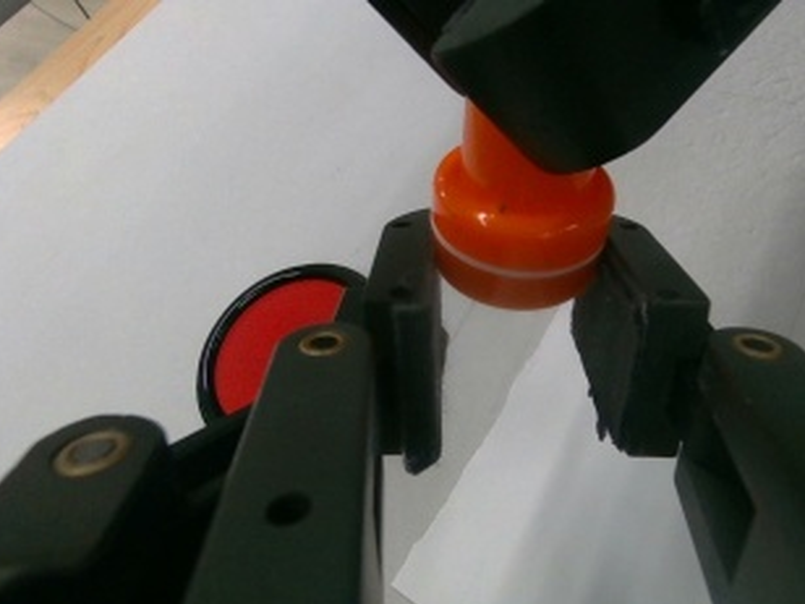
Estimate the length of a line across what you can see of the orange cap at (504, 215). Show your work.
Actual size: about 2.7 cm
Edge pixels: (434, 182), (594, 259)
Apparent size = sqrt((594 - 434)^2 + (259 - 182)^2) = 178 px
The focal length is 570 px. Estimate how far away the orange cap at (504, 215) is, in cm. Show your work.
Depth = focal length * actual size / apparent size = 570 * 2.7 / 178 = 8.6 cm
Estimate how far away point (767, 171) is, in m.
0.192
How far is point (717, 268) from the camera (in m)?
0.179
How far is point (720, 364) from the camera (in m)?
0.075
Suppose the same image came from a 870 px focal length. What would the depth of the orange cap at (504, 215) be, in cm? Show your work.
Depth = focal length * actual size / apparent size = 870 * 2.7 / 178 = 13.2 cm
